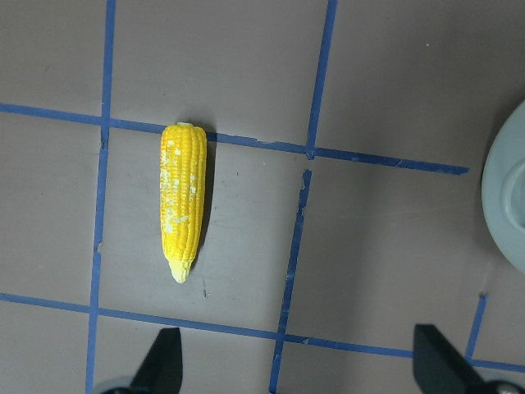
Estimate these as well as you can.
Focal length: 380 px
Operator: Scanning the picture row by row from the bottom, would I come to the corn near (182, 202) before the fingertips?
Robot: No.
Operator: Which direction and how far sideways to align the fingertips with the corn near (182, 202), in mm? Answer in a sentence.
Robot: The TCP must translate sideways to align with the corn near (182, 202), by 102 mm left.
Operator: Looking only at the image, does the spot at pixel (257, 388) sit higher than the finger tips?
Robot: No.
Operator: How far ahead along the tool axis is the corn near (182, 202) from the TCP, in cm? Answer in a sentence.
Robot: Measured along the approach axis, the fingertips are short of the corn near (182, 202) by 24.9 cm.
